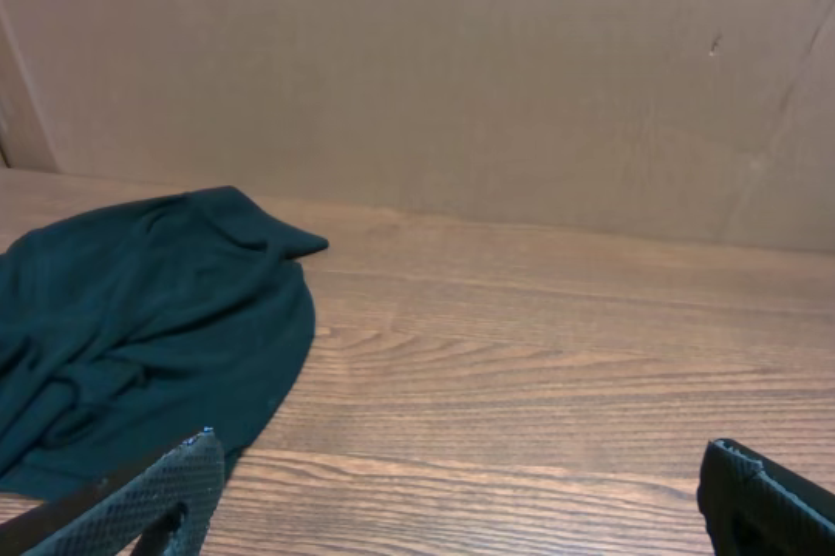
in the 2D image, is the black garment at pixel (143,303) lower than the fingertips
No.
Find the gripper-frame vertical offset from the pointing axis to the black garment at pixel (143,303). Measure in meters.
Down: 0.107 meters.
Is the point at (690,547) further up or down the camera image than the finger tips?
Down.
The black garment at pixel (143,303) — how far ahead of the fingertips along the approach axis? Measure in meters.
0.255 meters.
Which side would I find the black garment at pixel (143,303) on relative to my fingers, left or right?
Left.
